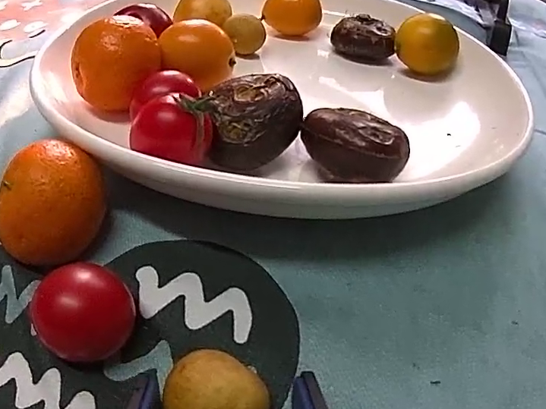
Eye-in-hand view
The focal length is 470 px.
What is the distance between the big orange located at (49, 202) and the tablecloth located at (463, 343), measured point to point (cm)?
roughly 14.4 cm
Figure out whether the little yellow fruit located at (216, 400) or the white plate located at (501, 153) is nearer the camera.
The little yellow fruit, I think.
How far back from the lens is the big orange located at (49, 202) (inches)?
Its depth is about 5.5 in.
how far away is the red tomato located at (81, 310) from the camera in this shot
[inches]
I'd say 4.9 in.
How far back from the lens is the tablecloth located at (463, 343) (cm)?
Around 14.1 cm.
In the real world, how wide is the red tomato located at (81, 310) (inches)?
Around 1.2 in across.
